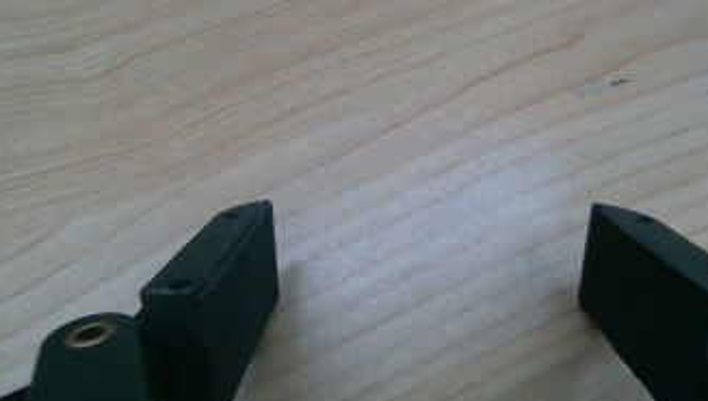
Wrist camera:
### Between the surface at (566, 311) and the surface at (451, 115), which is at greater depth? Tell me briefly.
the surface at (451, 115)

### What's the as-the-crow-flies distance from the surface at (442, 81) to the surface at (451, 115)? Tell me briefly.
About 13 millimetres.

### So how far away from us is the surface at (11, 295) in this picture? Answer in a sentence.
The depth is 110 millimetres.

